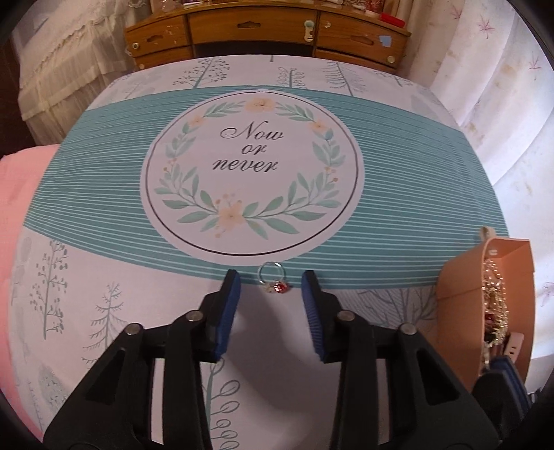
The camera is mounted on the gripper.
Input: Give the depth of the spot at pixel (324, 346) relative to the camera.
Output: about 6.5 centimeters
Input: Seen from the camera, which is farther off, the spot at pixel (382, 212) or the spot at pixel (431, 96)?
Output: the spot at pixel (431, 96)
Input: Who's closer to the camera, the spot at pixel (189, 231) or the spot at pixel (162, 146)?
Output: the spot at pixel (189, 231)
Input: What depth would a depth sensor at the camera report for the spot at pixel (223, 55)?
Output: about 65.5 centimeters
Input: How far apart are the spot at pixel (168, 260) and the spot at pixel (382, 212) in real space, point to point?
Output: about 16.0 centimeters
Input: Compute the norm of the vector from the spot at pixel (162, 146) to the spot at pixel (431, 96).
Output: about 44.0 centimeters
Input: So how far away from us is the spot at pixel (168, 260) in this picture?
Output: about 13.0 centimeters
